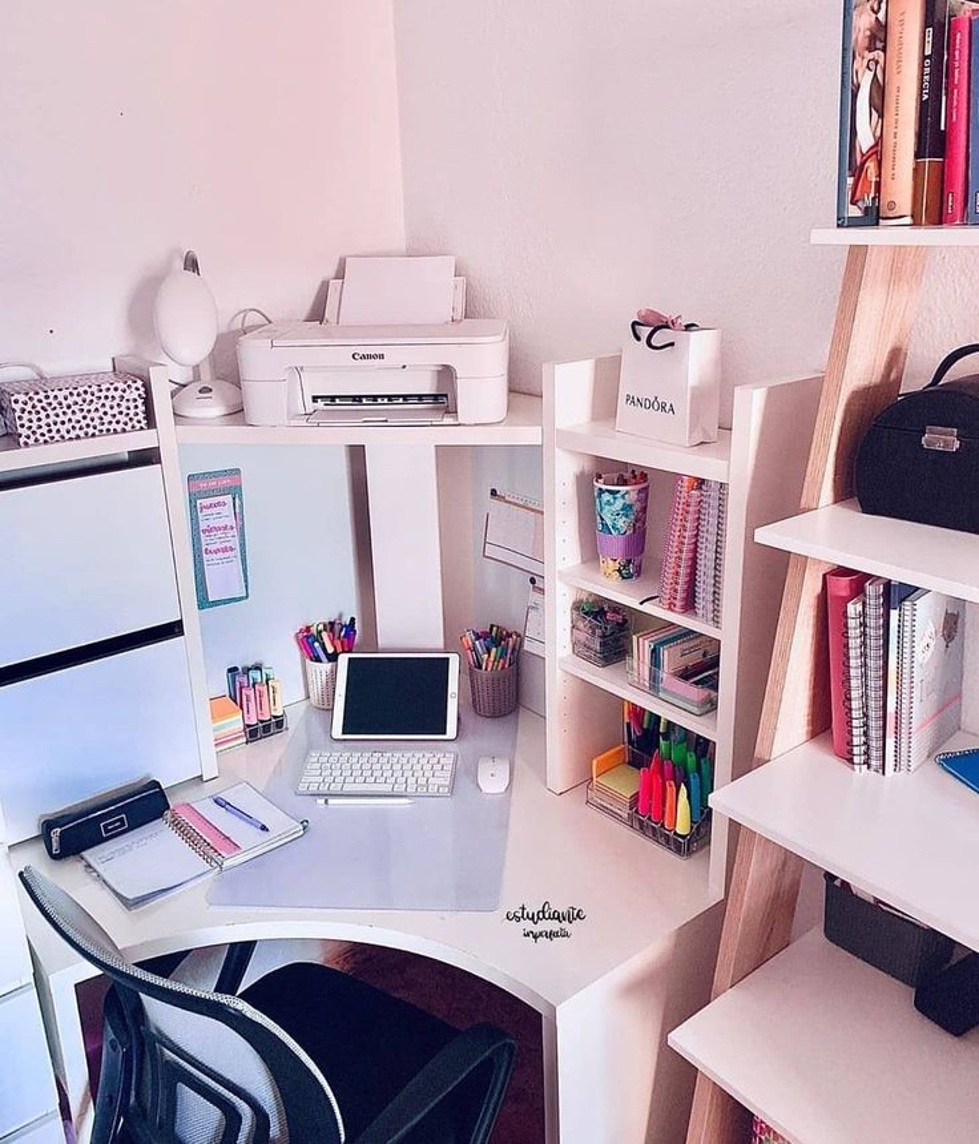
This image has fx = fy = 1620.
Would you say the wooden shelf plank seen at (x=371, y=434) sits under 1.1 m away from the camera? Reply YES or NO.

NO

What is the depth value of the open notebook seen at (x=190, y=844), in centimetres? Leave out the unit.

238.7

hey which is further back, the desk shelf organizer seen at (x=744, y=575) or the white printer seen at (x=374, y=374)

white printer

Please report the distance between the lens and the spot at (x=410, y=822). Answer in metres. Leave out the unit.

2.441

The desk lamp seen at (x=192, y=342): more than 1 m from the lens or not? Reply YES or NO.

YES

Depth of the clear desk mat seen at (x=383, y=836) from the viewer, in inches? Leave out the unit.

94.8

